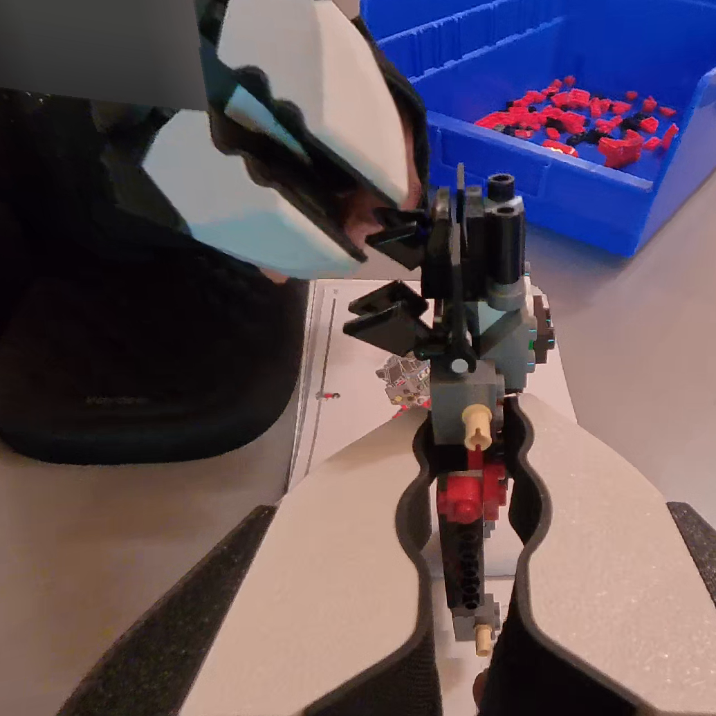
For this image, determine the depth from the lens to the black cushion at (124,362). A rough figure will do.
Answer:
27 cm
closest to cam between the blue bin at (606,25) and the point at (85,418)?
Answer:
the point at (85,418)
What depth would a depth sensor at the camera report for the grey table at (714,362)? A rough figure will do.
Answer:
28 cm
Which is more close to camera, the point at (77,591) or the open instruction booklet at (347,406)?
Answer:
the point at (77,591)
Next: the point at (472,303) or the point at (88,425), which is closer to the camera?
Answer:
the point at (472,303)
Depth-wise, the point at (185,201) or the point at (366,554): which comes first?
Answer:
the point at (366,554)
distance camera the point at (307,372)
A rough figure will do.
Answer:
29 cm
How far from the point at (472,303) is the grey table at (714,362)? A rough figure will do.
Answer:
24 cm
